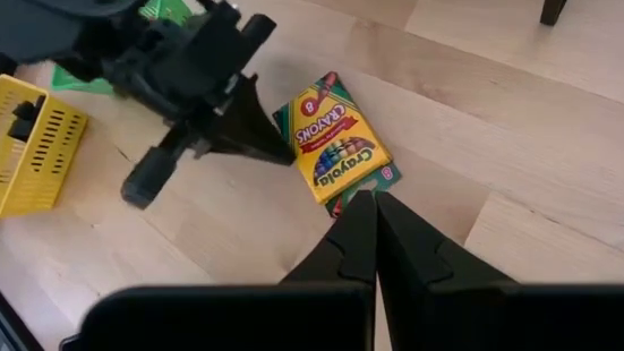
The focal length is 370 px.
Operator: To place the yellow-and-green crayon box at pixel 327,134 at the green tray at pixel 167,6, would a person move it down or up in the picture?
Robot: up
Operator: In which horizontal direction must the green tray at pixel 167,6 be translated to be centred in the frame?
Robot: right
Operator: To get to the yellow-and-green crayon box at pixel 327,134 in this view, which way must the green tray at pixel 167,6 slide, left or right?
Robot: right
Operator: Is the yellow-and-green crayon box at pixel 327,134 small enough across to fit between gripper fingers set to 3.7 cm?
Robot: no
